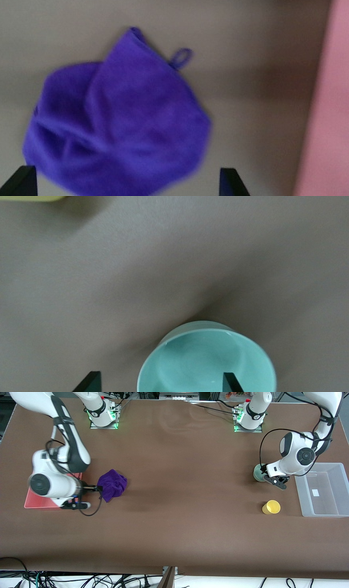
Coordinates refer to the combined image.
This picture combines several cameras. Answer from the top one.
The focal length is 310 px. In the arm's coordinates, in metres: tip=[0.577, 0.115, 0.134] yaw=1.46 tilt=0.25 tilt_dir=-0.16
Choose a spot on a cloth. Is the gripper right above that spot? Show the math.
Cloth: pixel (116, 141)
Spot straight below the gripper: (139, 73)
Offset right in the picture ≈ -0.025 m
Offset up in the picture ≈ -0.070 m
Picture right, in the arm's axes = (cos(yaw), sin(yaw)) = (cos(1.46), sin(1.46)) = (0.111, 0.994)
Picture up, in the arm's axes = (-sin(yaw), cos(yaw)) = (-0.994, 0.111)
Move = offset right × picture right + offset up × picture up = -0.025 × (0.111, 0.994) + (-0.070) × (-0.994, 0.111) = (0.067, -0.033) m
Goal = tip + move = (0.577, 0.115) + (0.067, -0.033) = (0.644, 0.082) m
Length of the move = √(0.067² + (-0.033)²) = 0.075 m
Lined up (within 0.02 m)? 0.075 ≥ 0.02, so no
